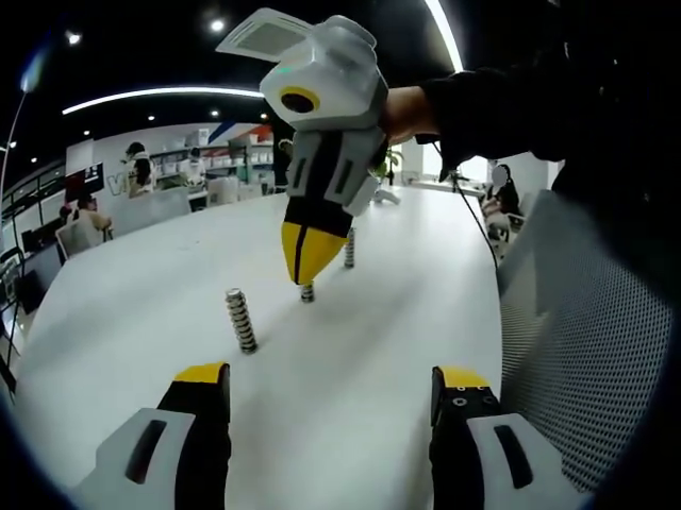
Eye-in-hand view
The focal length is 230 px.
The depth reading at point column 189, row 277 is 29.8 centimetres.
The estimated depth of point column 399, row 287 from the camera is 27.3 centimetres.
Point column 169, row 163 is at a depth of 331.1 centimetres.
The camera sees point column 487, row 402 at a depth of 6.2 centimetres.
